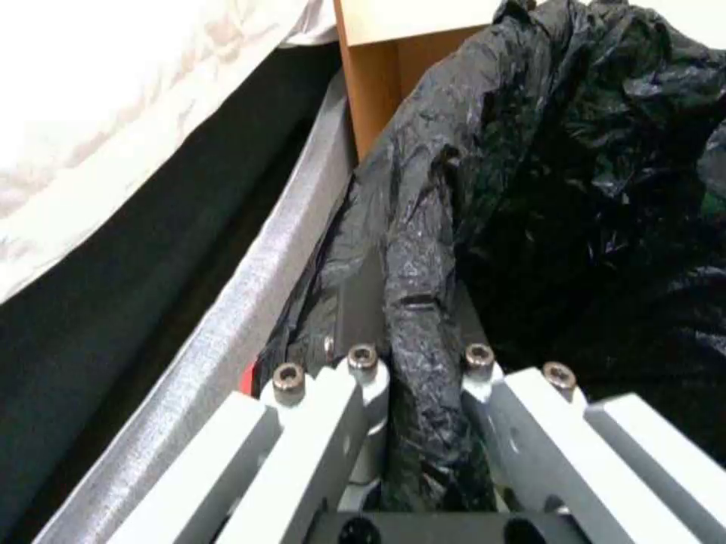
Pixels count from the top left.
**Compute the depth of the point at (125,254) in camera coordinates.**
36.3 cm

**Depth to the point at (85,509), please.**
30.7 cm

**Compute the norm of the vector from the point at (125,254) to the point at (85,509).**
17.2 cm

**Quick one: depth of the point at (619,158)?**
17.2 cm

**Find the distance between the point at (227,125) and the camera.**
48.0 cm

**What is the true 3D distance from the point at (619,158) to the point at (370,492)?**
16.2 cm

